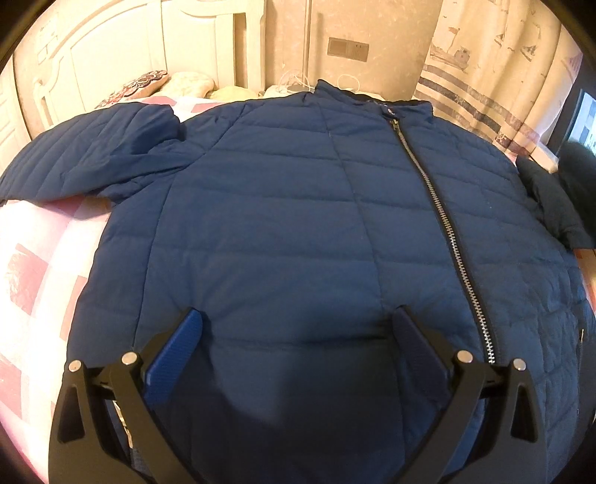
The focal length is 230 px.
### Give me the depth of pixel column 392, row 339.
10.5cm.

### From the camera, how far is pixel column 468, row 319?
10.4cm.

### How far from pixel column 468, row 319 is pixel column 189, row 196?
20.2cm.

### camera to pixel column 189, row 196 distance pls
15.1cm.

### Can you measure pixel column 221, row 86 to pixel column 258, row 398?
107.8cm.

### Does pixel column 182, row 412 fall at a range of less than 6cm from the camera?
No.

